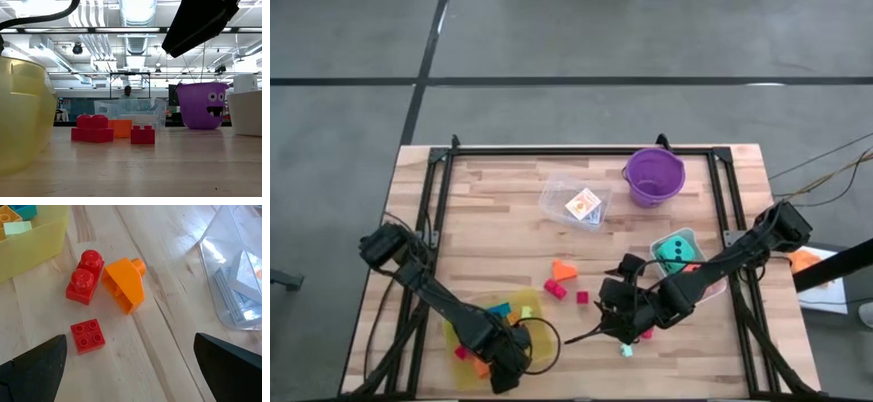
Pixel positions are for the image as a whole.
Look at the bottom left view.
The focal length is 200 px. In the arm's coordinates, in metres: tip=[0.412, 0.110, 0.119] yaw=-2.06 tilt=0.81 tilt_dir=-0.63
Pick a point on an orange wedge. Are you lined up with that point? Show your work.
Orange wedge: at (124, 285)
Spot straight below the gripper: (110, 376)
Gap right in the image: about 0.013 m
Gap up in the image: about 0.102 m
Image right, in the arm's axes = (cos(yaw), sin(yaw)) = (cos(-2.06), sin(-2.06)) = (-0.470, -0.883)
Image up, in the arm's axes = (-sin(yaw), cos(yaw)) = (0.883, -0.470)
Move = gap right * image right + gap up * image up = 0.013 * (-0.470, -0.883) + 0.102 * (0.883, -0.470) = (0.084, -0.059) m
Goal = tip + move = (0.412, 0.110) + (0.084, -0.059) = (0.496, 0.051) m
Distance to move = sqrt(0.084^2 + (-0.059)^2) = 0.103 m
Lined up (within 0.02 m)? 0.103 >= 0.02, so no
